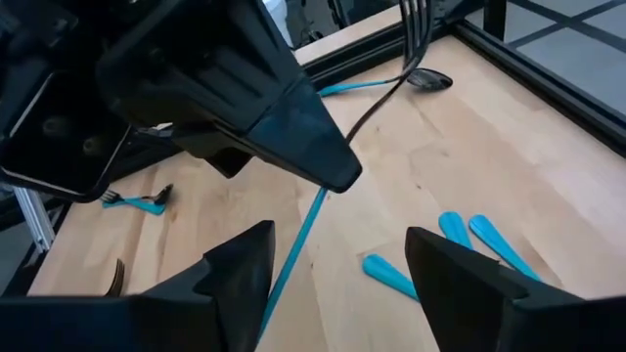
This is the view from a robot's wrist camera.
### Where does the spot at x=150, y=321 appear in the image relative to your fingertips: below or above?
below

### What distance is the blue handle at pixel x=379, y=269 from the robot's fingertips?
7.6 inches

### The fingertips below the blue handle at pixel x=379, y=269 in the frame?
no

